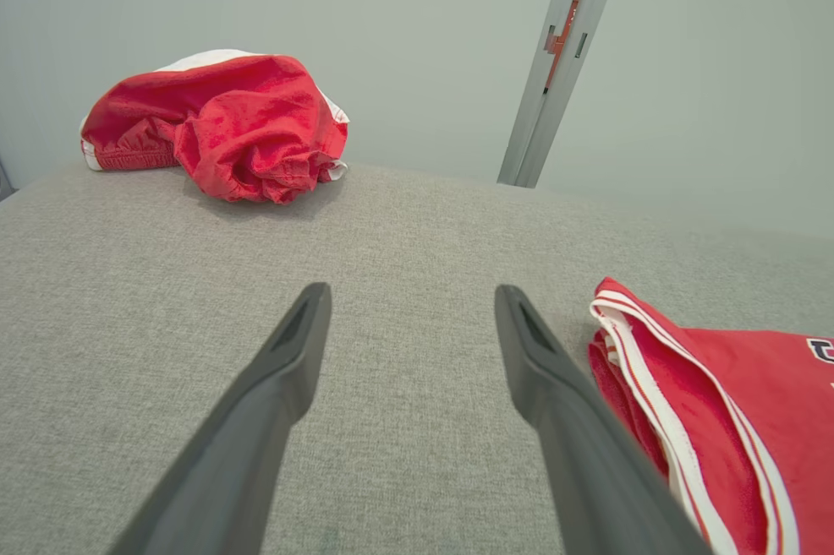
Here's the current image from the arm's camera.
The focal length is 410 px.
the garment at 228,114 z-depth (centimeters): 32.5
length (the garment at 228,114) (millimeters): 208
